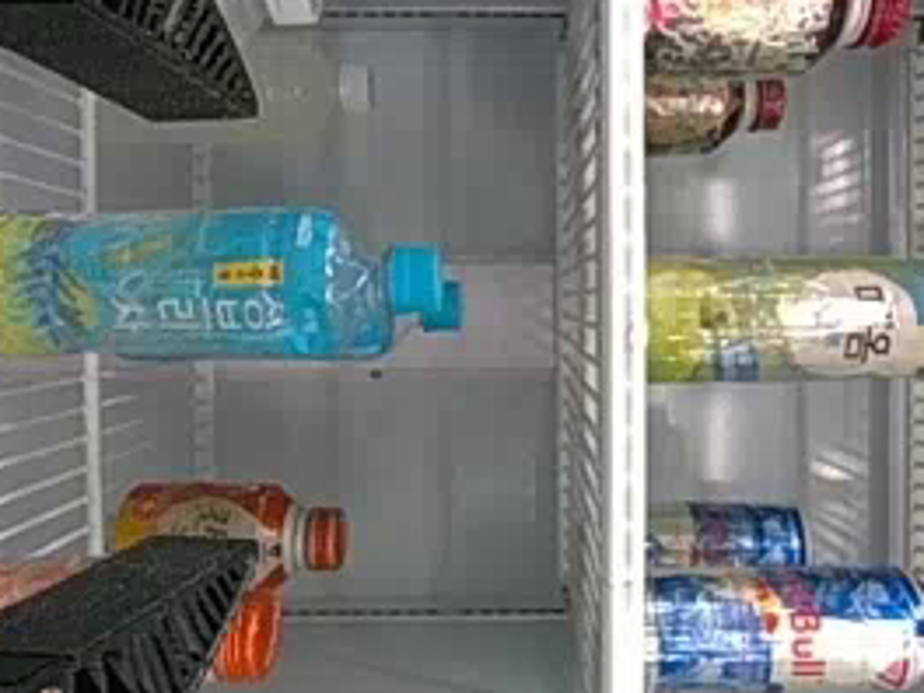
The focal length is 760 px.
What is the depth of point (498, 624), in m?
0.58
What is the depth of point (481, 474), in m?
0.62
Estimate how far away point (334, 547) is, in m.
0.46
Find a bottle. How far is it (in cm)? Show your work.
Position in the image: (239, 281)
Edge pixels: (197, 215), (197, 355)
Size in the image = 355 - 215 = 140 px
True size ~ 6.1 cm
Depth = focal length * true size / size in the image = 760 * 6.1 / 140 = 33.1 cm
